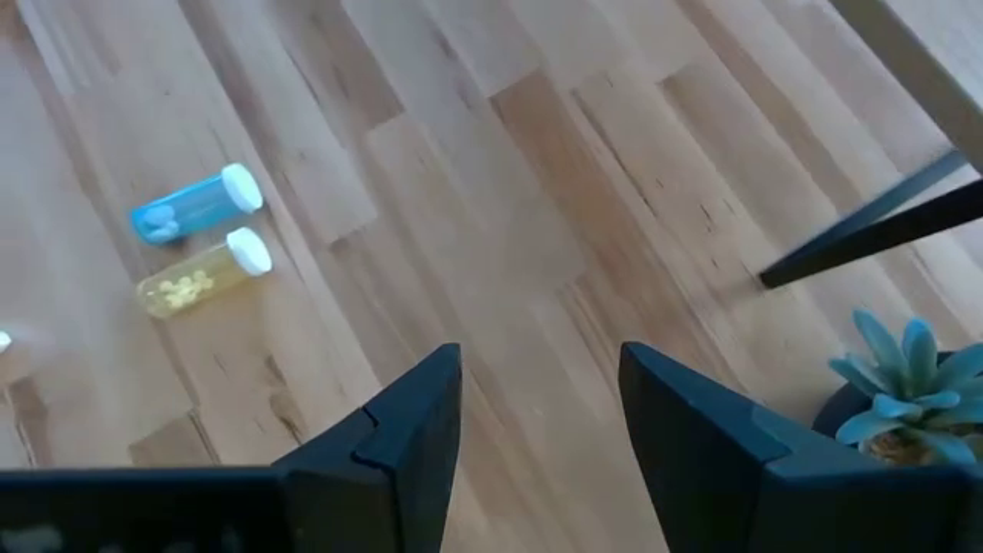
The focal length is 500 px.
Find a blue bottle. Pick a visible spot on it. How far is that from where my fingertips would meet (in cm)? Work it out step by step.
Where the fingertips would meet: at (549, 361), depth ≈ 10.9 cm
Blue bottle: at (220, 198), depth ≈ 26.7 cm
Forward = object depth − fingertip depth = 26.7 − 10.9 = 15.8 cm
Right of the fingertips ≈ -16.2 cm
Down from the fingertips ≈ -6.0 cm
Straight-line distance = √(forward² + right² + down²) = √(15.8² + (-16.2)² + (-6.0)²) = 23.4 cm
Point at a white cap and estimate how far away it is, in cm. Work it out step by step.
Location: (243, 243)
Opposite edges: (237, 229), (262, 273)
Apparent span = √((262 − 237)² + (273 − 229)²) = 51 px
Physical span ≈ 2.6 cm
Depth = focal length × physical span / apparent span = 500 × 2.6 / 51 = 25.5 cm
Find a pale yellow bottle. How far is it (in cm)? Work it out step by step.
Location: (172, 291)
Opposite edges: (144, 304), (265, 244)
Apparent span = √((265 − 144)² + (304 − 244)²) = 135 px
Physical span ≈ 7.6 cm
Depth = focal length × physical span / apparent span = 500 × 7.6 / 135 = 28.1 cm
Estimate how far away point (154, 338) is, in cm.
27.1
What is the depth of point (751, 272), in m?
0.276
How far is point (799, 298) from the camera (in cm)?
27.3
